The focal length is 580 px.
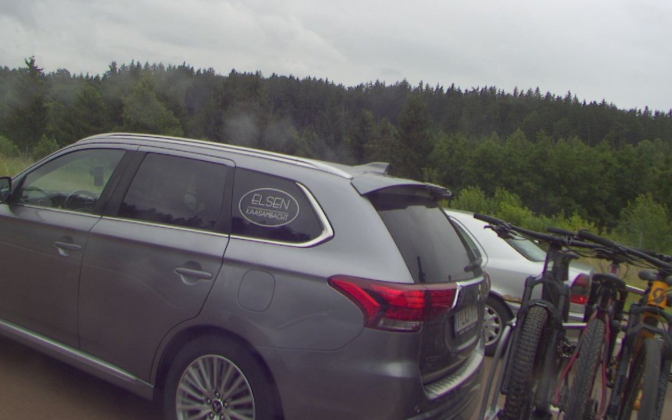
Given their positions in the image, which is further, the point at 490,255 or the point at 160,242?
the point at 160,242

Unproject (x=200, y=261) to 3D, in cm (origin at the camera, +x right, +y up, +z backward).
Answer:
(-70, -25, -291)

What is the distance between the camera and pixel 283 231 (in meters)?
2.79

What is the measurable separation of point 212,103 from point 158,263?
210 feet

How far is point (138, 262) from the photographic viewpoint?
10.1ft

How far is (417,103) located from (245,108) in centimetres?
1872

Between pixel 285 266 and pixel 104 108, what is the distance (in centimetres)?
7633

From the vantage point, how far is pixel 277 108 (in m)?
59.5

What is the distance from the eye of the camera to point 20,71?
6808 centimetres

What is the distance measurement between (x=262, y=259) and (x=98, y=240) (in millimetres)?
1196

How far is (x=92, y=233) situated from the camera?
11.1ft

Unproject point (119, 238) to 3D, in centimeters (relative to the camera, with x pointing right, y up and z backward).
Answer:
(-126, -16, -327)

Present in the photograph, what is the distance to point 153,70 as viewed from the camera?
53.1m

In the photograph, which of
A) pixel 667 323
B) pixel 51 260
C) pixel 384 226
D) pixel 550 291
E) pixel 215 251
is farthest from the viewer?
pixel 667 323

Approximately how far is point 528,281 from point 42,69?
3117 inches

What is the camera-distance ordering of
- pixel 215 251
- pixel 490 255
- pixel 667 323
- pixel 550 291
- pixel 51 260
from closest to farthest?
pixel 550 291, pixel 490 255, pixel 215 251, pixel 51 260, pixel 667 323

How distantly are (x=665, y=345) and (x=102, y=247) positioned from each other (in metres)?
4.96

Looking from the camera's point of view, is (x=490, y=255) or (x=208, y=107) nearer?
(x=490, y=255)

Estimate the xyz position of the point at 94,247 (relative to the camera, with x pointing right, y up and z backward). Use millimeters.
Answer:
(-1393, -206, -3234)

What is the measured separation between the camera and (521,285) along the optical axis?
2.40 metres

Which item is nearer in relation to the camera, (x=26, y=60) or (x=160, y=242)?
(x=160, y=242)

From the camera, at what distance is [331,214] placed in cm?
278

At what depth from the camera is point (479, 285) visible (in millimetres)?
2451
